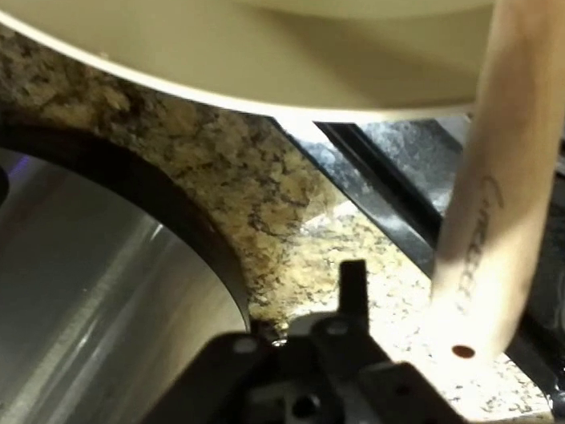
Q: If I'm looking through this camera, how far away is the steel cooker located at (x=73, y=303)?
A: 27.8 centimetres.
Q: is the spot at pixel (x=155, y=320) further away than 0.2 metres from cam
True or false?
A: True
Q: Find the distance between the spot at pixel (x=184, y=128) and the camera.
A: It's about 32.8 centimetres away.
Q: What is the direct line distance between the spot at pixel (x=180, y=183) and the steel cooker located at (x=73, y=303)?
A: The distance is about 10.6 centimetres.
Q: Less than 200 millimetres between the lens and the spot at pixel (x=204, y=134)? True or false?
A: False
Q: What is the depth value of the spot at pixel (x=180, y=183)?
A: 36.0 centimetres.
